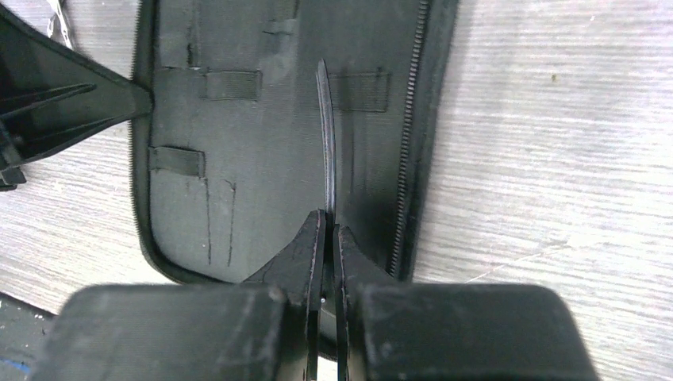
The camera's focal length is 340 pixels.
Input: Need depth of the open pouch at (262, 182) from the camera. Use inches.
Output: 7.9 inches
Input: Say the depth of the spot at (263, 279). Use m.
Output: 0.084 metres
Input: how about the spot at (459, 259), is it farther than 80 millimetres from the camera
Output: yep
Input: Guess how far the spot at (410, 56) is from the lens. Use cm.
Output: 16.2 centimetres
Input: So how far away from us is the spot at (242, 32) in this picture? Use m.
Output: 0.191 metres
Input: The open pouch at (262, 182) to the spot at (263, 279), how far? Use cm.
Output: 12.3 centimetres
